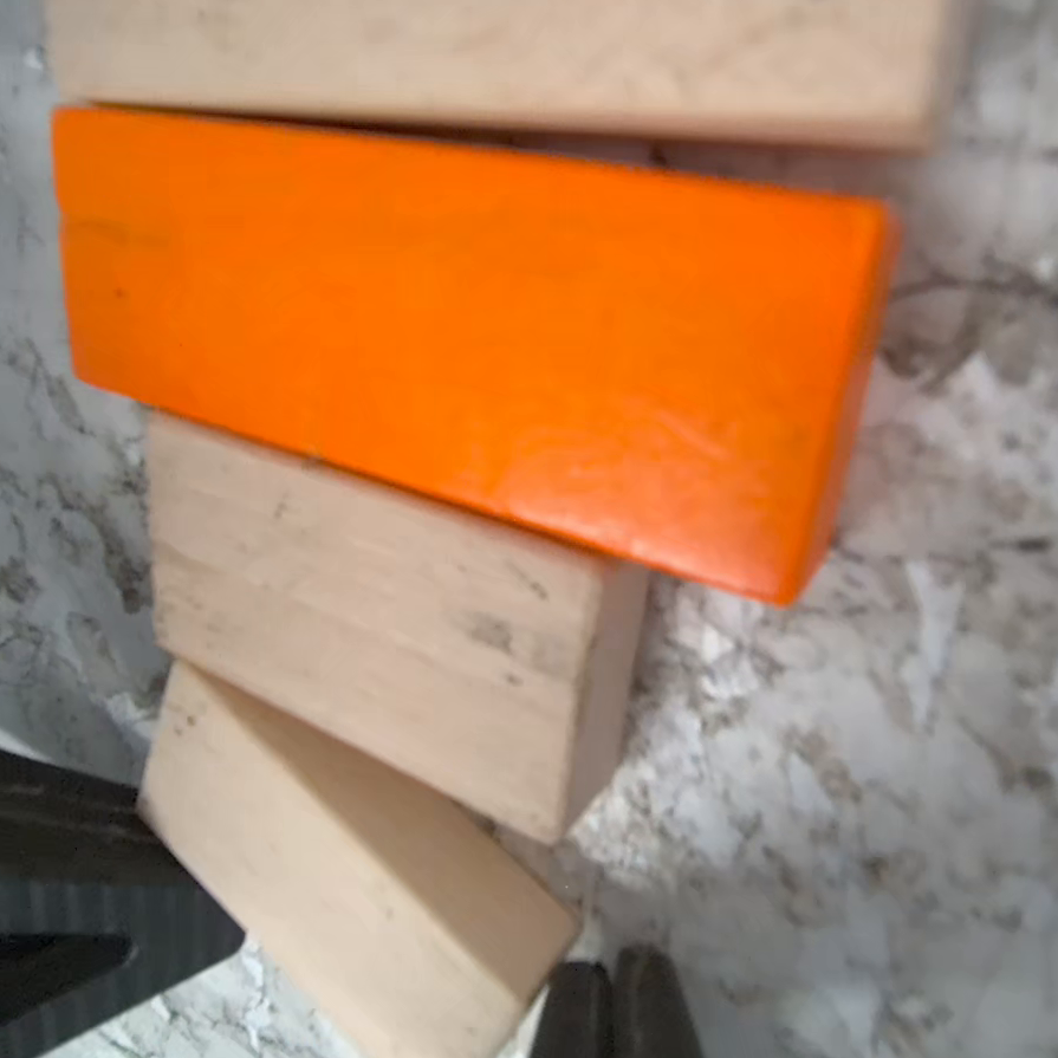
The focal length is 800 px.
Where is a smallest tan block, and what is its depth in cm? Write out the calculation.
Location: (359, 923)
Edge pixels: (166, 691), (513, 1032)
Size in the image = √((513 − 166)² + (1032 − 691)²) = 487 px
True size ≈ 5.8 cm
Distance from the camera = focal length × true size ÷ size in the image = 800 × 5.8 ÷ 487 = 9.5 cm
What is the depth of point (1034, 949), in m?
0.07
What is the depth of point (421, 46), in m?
0.07
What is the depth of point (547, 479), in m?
0.07
